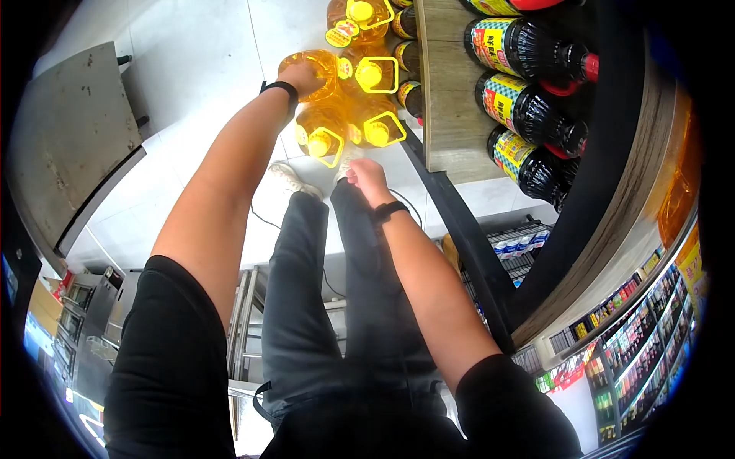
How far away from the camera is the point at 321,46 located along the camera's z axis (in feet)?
2.183

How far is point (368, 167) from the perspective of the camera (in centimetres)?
47.9

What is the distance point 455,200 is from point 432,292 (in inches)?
6.99

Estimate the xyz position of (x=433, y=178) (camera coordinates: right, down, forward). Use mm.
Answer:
(149, -79, 462)

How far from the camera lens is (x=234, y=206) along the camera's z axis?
0.627 ft

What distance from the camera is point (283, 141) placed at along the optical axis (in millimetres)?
899

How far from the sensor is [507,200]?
124.7cm

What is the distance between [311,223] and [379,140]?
0.371 meters

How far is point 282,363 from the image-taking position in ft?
1.268

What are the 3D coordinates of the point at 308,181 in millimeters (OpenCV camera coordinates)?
(-242, -165, 1057)

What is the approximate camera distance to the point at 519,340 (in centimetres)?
18.7

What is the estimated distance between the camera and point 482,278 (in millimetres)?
279

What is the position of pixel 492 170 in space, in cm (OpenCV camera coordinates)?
(31.4, -11.2, 48.9)

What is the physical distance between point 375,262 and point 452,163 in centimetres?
26.4

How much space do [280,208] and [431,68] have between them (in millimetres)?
848

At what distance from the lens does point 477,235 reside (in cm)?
32.8

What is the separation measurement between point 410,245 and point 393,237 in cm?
4.0

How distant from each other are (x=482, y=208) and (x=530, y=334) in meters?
1.167
